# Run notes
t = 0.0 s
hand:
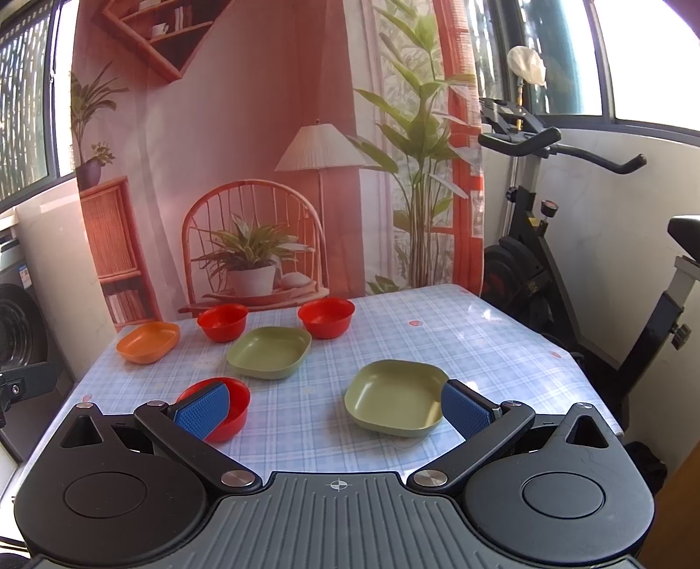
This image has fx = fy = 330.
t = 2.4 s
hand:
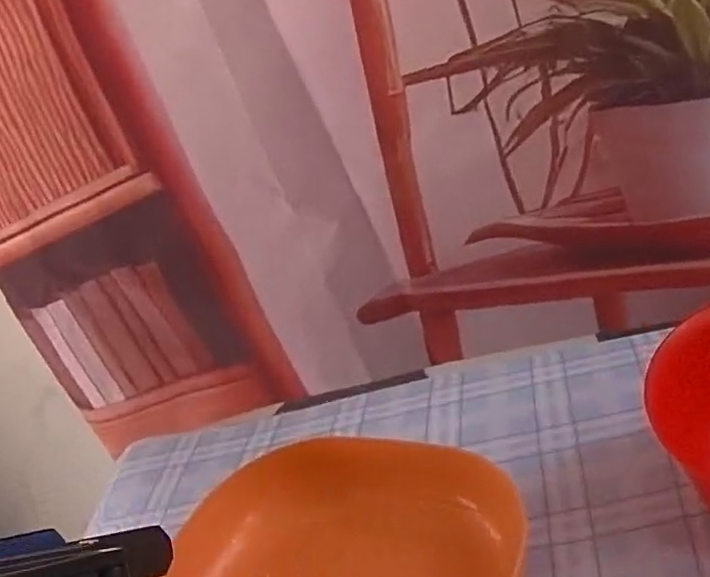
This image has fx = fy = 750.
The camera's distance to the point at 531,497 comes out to 28.3 centimetres.
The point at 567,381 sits 33.8 centimetres from the camera.
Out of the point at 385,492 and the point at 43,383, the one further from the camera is the point at 43,383.
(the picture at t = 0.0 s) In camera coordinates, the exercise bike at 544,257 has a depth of 79.9 centimetres.
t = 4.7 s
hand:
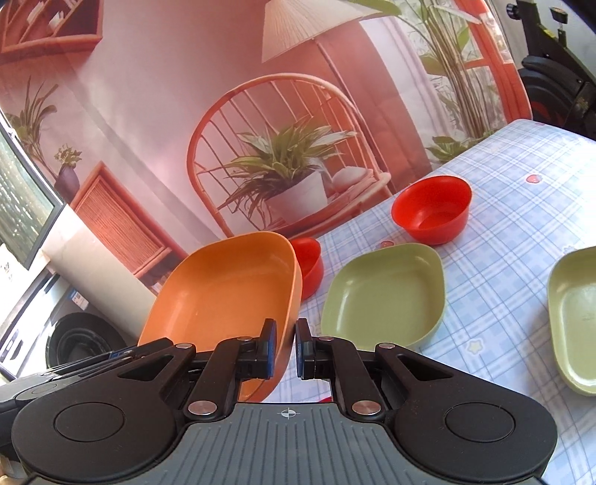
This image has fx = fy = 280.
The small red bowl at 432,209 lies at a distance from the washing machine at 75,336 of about 142.5 centimetres.
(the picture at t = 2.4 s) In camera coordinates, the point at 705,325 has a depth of 25.9 centimetres.
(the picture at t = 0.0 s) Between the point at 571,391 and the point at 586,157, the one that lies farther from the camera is the point at 586,157.
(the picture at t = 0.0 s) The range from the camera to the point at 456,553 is 3.6 centimetres.
